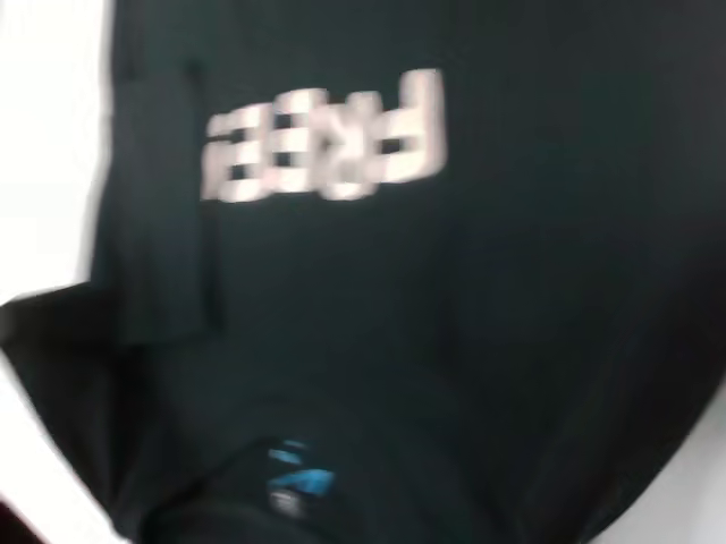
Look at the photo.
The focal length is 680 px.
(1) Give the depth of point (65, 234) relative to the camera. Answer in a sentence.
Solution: In camera coordinates, point (65, 234) has a depth of 551 millimeters.
